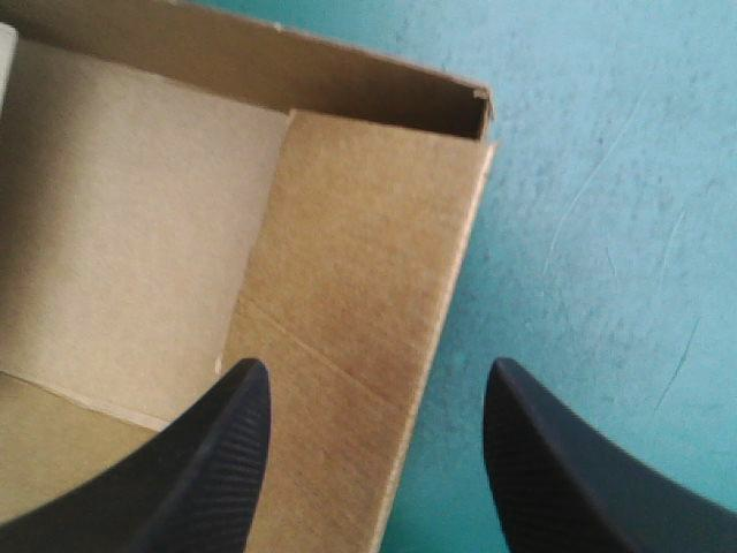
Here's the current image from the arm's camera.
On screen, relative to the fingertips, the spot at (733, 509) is lower.
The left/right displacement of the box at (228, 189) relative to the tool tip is 72 millimeters left.
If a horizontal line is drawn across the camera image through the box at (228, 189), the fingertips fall below it.
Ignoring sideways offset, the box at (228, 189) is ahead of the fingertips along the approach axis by 178 millimeters.
